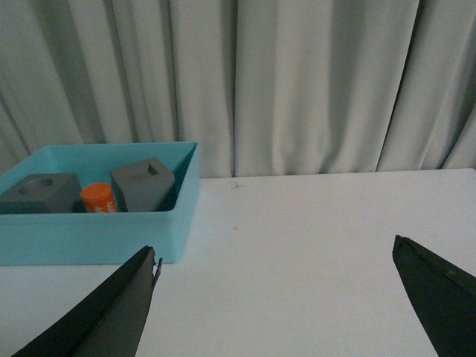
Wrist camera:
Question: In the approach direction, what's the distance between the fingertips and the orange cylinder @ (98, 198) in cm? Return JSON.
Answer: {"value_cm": 30.3}

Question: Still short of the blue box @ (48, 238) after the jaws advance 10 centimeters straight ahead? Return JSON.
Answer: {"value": true}

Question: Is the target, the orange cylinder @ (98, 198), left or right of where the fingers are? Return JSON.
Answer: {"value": "left"}

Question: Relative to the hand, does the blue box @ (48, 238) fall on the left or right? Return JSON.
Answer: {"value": "left"}

